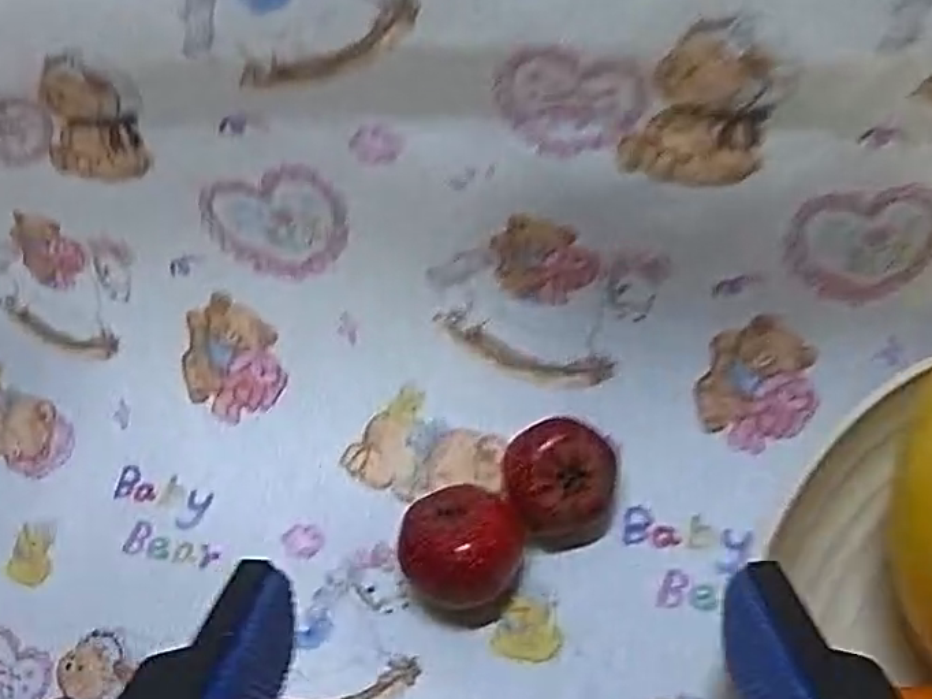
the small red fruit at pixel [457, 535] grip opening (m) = 0.026
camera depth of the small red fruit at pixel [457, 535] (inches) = 6.7
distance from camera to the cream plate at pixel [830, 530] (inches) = 6.8
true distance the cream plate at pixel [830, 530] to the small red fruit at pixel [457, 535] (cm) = 8.1
